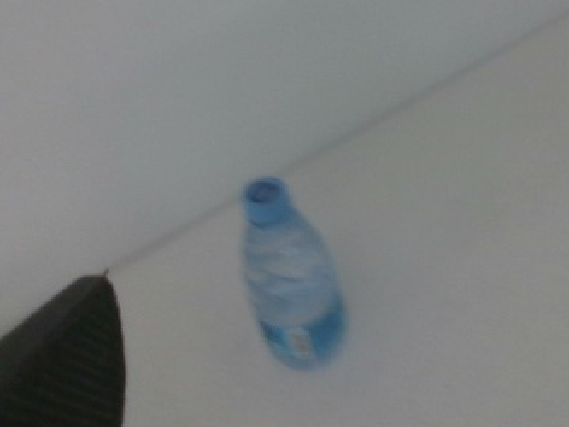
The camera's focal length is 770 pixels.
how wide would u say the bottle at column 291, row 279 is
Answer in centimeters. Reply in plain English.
The physical width of the bottle at column 291, row 279 comes out to 6.1 cm.
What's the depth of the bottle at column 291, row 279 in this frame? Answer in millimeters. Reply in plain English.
The bottle at column 291, row 279 sits 523 mm from the camera.
